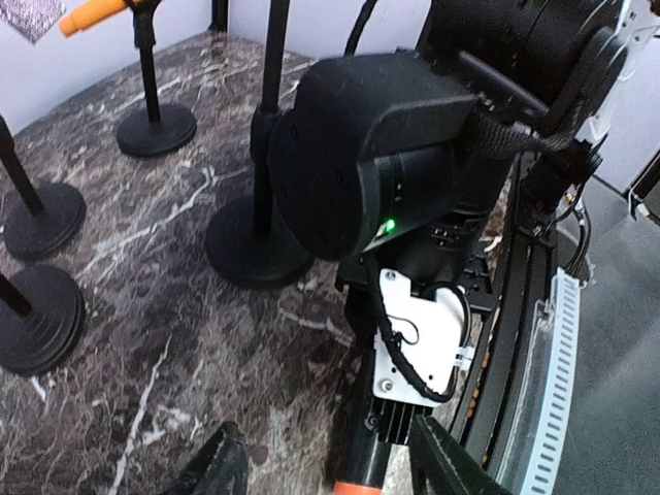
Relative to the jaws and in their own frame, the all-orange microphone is 26.1 centimetres left, 20.3 centimetres up and 27.0 centimetres forward.
